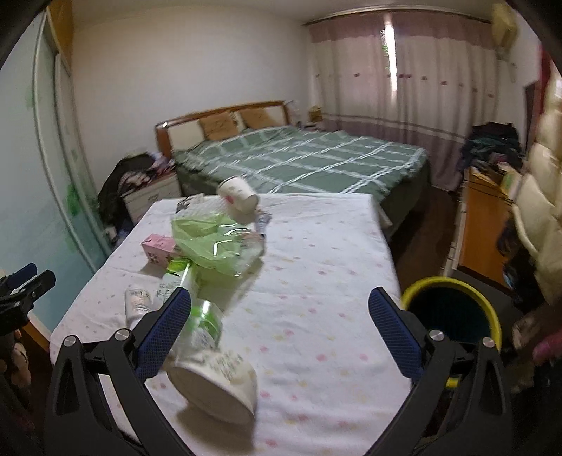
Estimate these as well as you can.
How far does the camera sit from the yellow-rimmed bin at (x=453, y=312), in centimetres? 32.0 centimetres.
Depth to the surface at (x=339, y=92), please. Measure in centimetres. 273.2 centimetres.
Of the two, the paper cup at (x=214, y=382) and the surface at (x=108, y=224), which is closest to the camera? The paper cup at (x=214, y=382).
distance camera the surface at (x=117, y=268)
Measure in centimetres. 37.7 centimetres.
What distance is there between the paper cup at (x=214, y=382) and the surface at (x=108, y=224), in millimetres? 2180 millimetres.
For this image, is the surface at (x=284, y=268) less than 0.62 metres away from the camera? Yes.
